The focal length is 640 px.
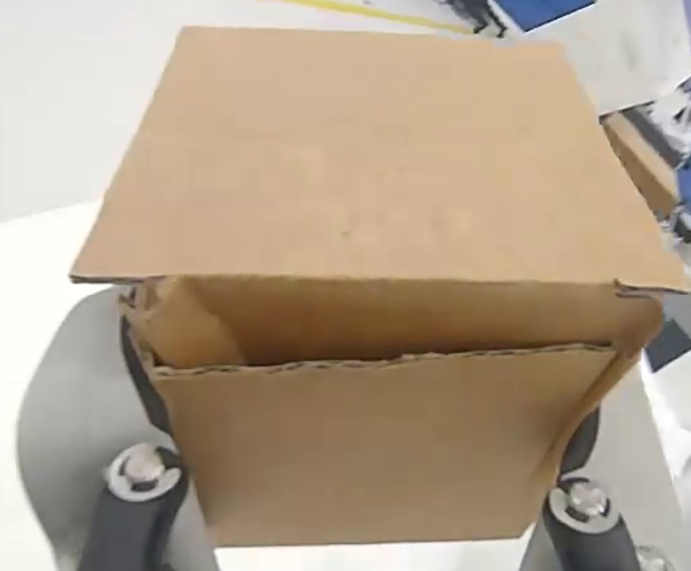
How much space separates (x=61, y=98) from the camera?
1945mm

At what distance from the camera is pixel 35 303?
0.605 meters

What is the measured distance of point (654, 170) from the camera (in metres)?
1.219

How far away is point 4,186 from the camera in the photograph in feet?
5.254

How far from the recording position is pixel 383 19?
189.79 inches

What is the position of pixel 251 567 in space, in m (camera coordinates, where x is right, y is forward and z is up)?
(-0.086, 0.559, -0.257)

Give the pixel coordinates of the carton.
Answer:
(360, 231)

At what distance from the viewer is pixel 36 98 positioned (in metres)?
1.872

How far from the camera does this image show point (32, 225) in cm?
66.6

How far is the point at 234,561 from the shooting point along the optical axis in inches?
21.80
